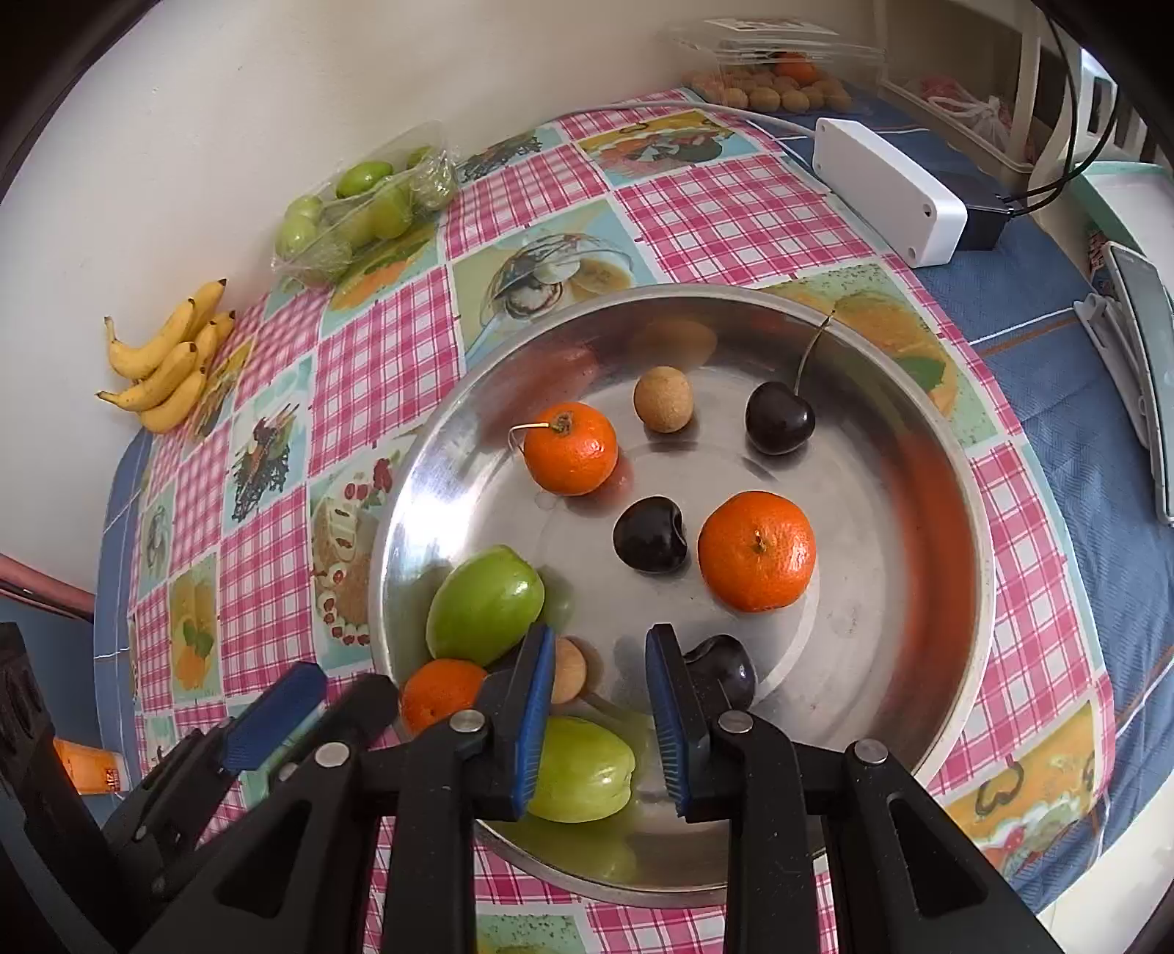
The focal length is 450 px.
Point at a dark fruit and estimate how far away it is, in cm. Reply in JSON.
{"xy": [650, 531], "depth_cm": 15.6}
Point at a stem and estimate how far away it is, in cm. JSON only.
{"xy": [813, 339], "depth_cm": 15.2}
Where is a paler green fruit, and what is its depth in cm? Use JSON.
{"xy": [585, 770], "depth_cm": 12.8}
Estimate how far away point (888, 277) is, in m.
0.179
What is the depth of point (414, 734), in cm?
13.6
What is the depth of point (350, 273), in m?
0.314
